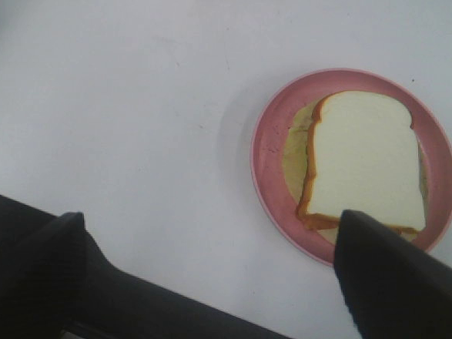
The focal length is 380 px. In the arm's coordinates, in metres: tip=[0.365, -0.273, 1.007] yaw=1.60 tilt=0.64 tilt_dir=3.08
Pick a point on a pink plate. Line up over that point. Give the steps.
Pink plate: at (266, 146)
Going straight down, the gripper lands at: (186, 245)
Gap right in the picture ≈ 0.084 m
Gap up in the picture ≈ 0.103 m
Picture right, in the arm's axes = (cos(yaw), sin(yaw)) = (cos(1.60), sin(1.60)) = (-0.029, 1.000)
Picture up, in the arm's axes = (-sin(yaw), cos(yaw)) = (-1.000, -0.029)
Move = gap right × picture right + gap up × picture up = 0.084 × (-0.029, 1.000) + 0.103 × (-1.000, -0.029) = (-0.105, 0.081) m
Goal = tip + move = (0.365, -0.273) + (-0.105, 0.081) = (0.260, -0.192) m
Length of the move = √((-0.105)² + 0.081²) = 0.133 m
Lined up already (within 0.02 m)? 0.133 ≥ 0.02, so no
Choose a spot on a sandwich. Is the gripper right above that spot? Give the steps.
Sandwich: at (363, 162)
Going straight down, the gripper lands at: (186, 245)
Gap right in the picture ≈ 0.164 m
Gap up in the picture ≈ 0.075 m
Picture right, in the arm's axes = (cos(yaw), sin(yaw)) = (cos(1.60), sin(1.60)) = (-0.029, 1.000)
Picture up, in the arm's axes = (-sin(yaw), cos(yaw)) = (-1.000, -0.029)
Move = gap right × picture right + gap up × picture up = 0.164 × (-0.029, 1.000) + 0.075 × (-1.000, -0.029) = (-0.080, 0.162) m
Goal = tip + move = (0.365, -0.273) + (-0.080, 0.162) = (0.285, -0.111) m
Length of the move = √((-0.080)² + 0.162²) = 0.181 m
Lined up (within 0.02 m)? 0.181 ≥ 0.02, so no
